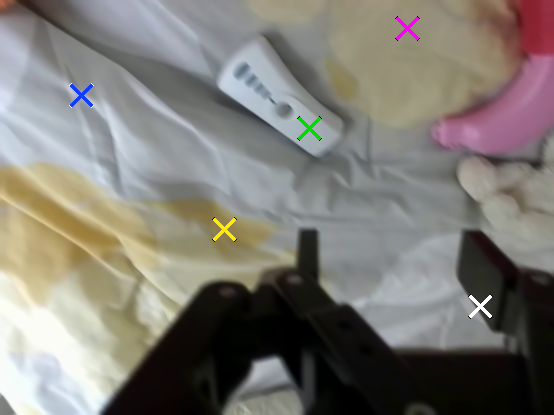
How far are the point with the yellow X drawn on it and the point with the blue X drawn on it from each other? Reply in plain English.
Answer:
That's roughly 20.5 cm.
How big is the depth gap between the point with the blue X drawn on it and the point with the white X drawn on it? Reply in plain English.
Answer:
21.7 cm more distance.
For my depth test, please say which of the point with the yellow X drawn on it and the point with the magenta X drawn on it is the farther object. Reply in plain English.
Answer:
The point with the yellow X drawn on it is further.
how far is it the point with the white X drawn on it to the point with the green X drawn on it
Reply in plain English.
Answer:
I get 29.8 cm.
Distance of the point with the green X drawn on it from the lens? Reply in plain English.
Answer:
Somewhere near 41.7 cm.
